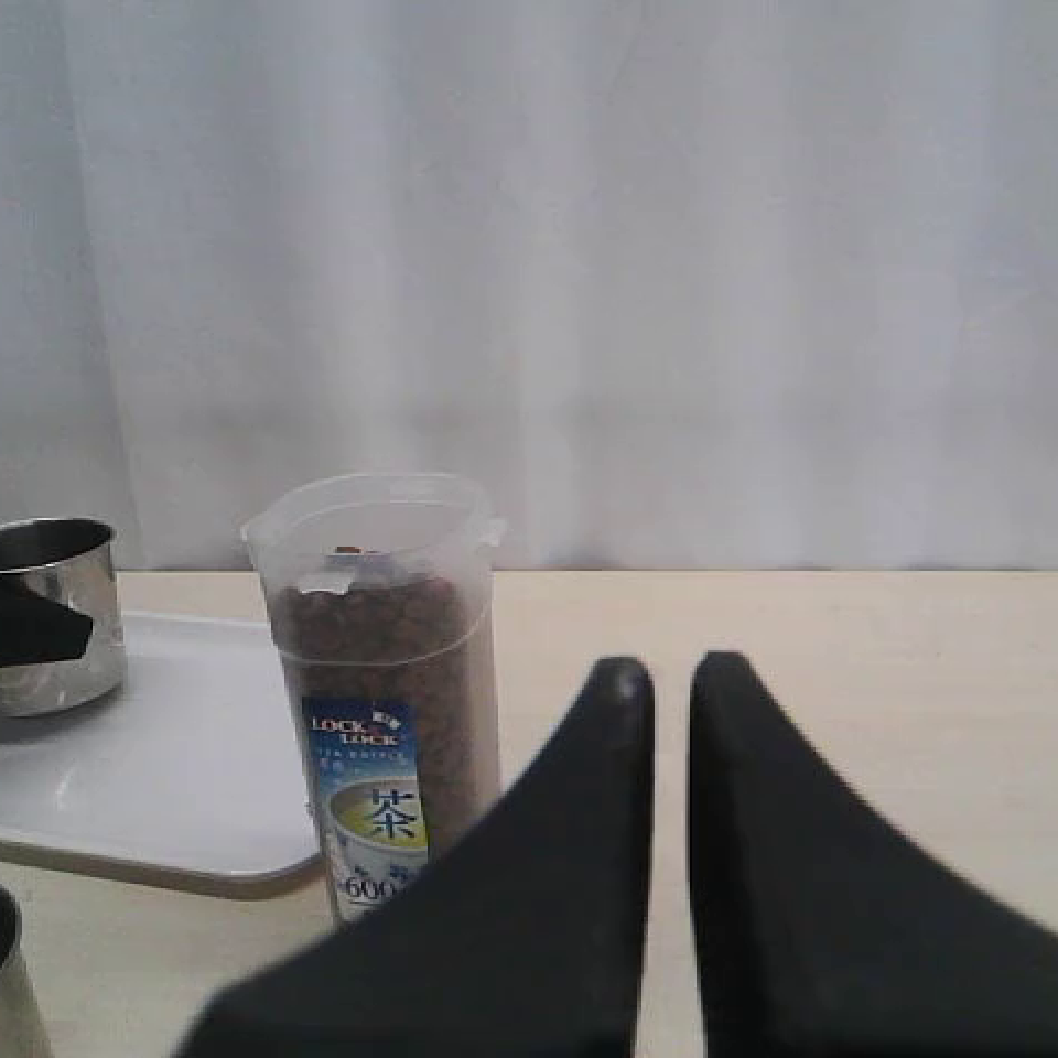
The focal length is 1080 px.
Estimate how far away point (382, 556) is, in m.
0.347
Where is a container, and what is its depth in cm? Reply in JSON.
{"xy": [384, 684], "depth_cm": 36.3}
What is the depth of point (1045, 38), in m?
0.597
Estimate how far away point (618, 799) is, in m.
0.083
